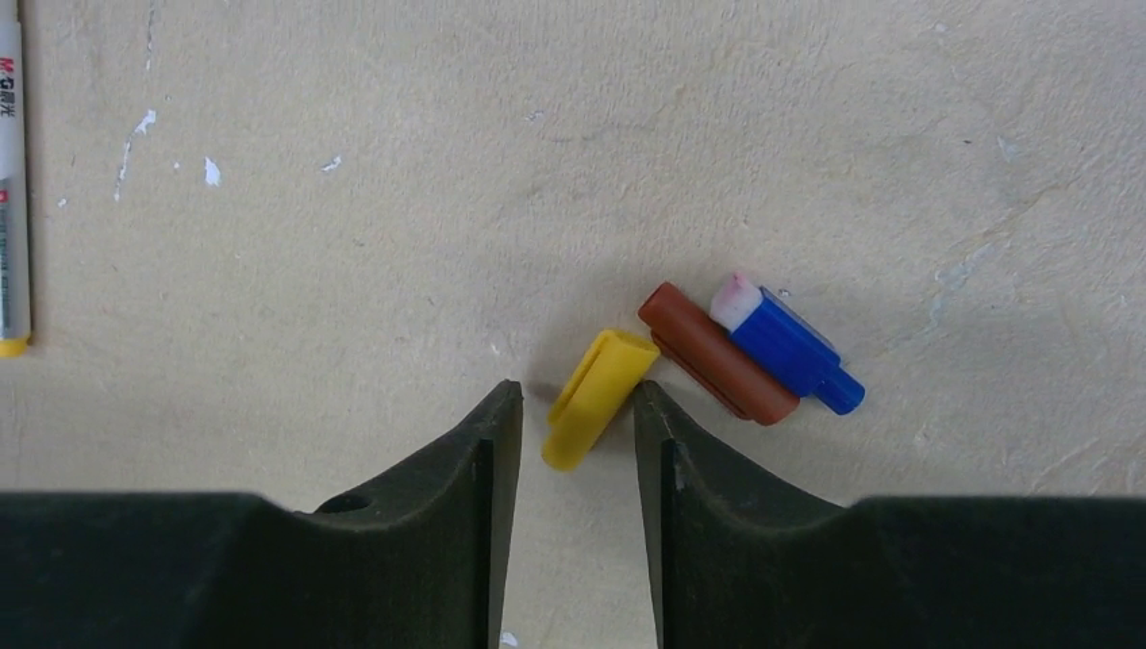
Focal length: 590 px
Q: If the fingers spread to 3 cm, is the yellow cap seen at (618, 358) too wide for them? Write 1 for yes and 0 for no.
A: 0
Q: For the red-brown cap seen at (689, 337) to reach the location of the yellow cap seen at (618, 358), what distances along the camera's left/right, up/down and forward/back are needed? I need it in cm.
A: 1.6 to the left, then 0.5 down, then 0.5 forward
